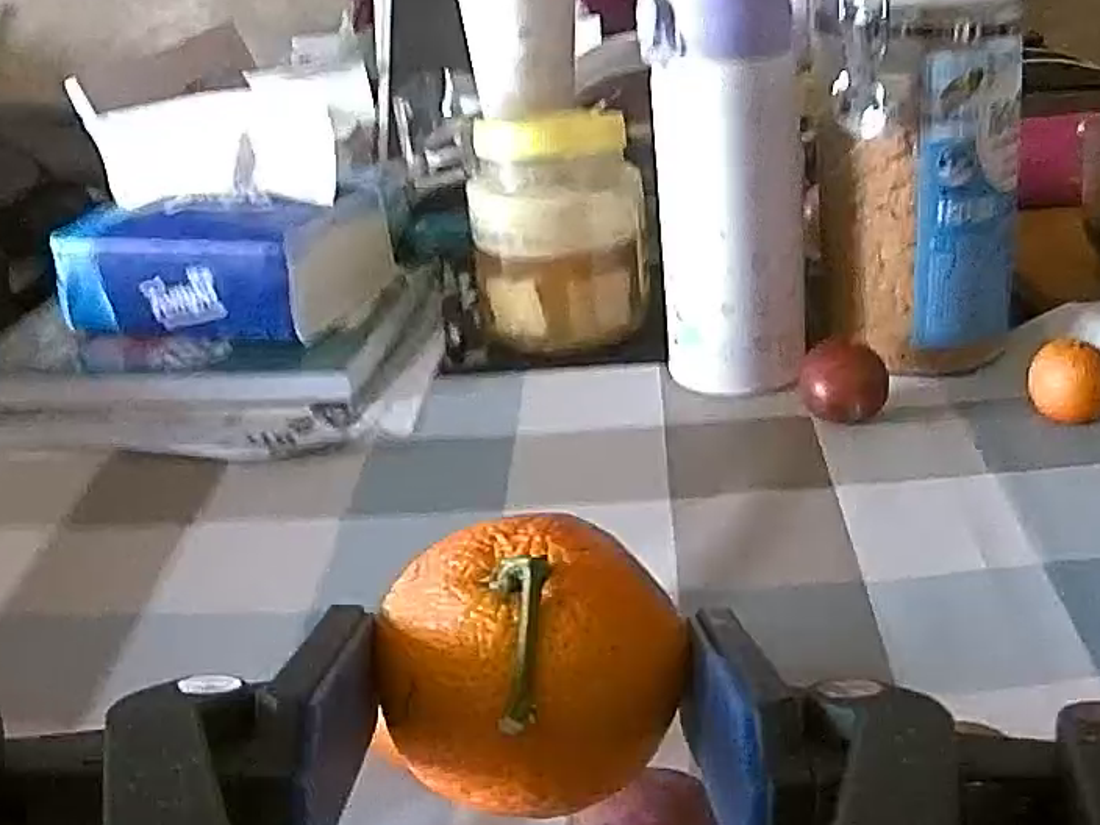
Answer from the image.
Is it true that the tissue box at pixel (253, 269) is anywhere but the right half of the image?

yes

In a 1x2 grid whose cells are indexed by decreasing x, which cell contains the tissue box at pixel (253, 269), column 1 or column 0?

column 1

